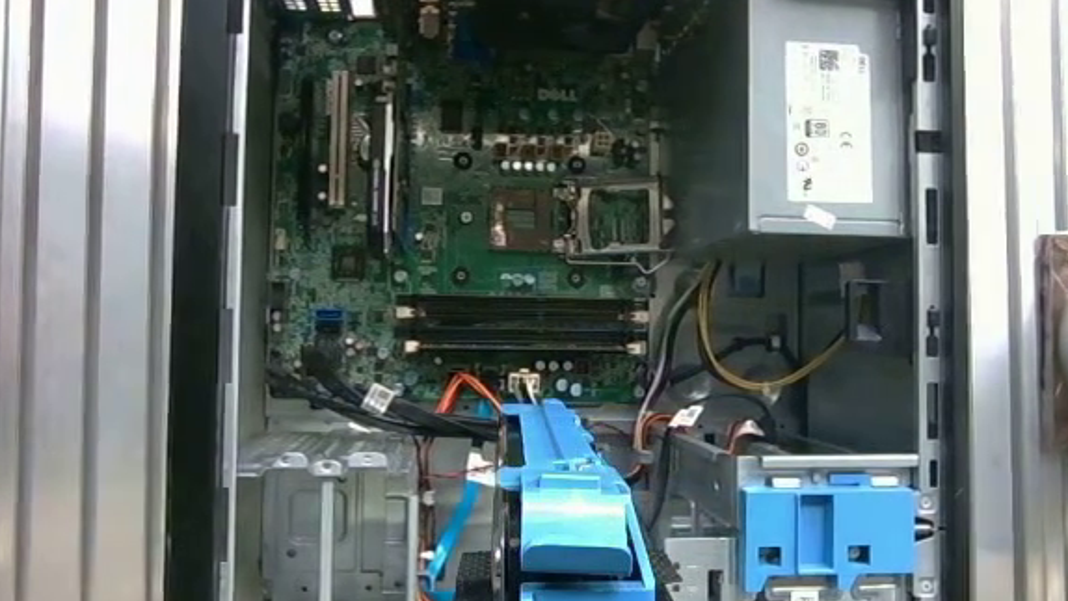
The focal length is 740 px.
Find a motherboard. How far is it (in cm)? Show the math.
Location: (467, 201)
Endpoints: (273, 205), (664, 220)
Span in pixels = sqrt((664 - 273)**2 + (220 - 205)**2) = 391 px
Physical span ~ 24.5 cm
Depth = focal length * physical span / span in pixels = 740 * 24.5 / 391 = 46.4 cm
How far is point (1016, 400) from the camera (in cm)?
52.8
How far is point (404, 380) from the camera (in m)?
0.46
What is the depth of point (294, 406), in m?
0.47
